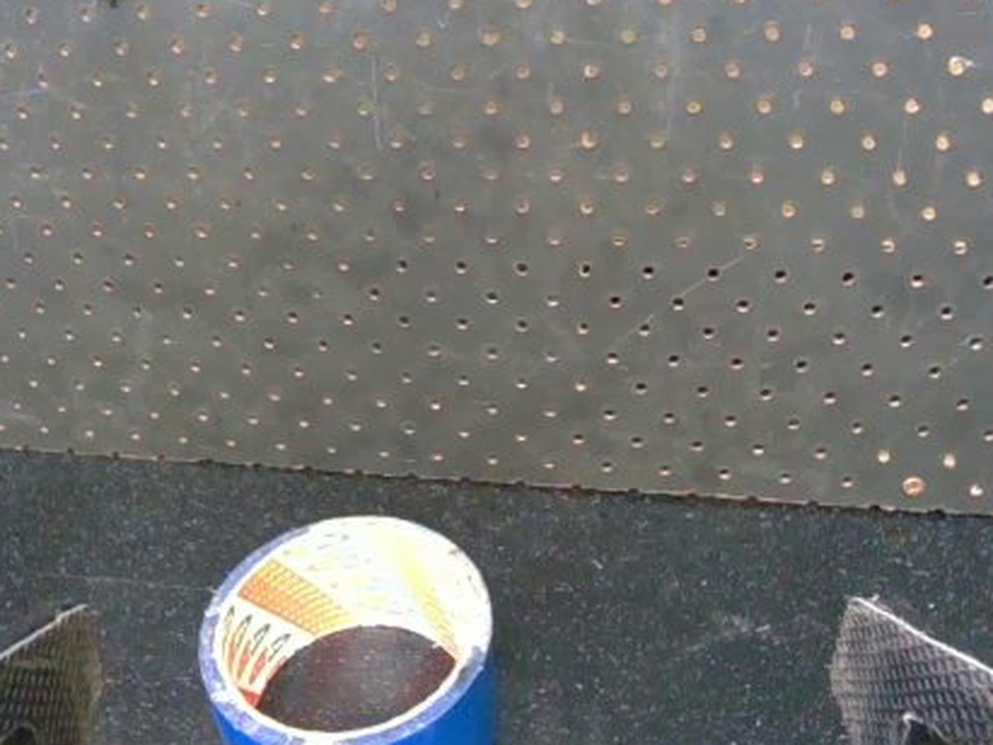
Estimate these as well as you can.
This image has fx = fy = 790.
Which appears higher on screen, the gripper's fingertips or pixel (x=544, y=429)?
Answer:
Pixel (x=544, y=429).
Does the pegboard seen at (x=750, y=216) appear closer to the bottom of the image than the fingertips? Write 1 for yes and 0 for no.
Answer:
0.
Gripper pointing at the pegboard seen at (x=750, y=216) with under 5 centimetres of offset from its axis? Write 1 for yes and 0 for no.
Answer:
0
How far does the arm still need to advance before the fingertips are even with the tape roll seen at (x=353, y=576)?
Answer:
13.7 centimetres.
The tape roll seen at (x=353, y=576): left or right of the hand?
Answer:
Left.
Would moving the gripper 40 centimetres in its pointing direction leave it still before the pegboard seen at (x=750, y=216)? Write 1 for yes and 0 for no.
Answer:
0
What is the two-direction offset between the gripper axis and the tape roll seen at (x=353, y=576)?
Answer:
Left by 4.4 centimetres, then down by 12.3 centimetres.
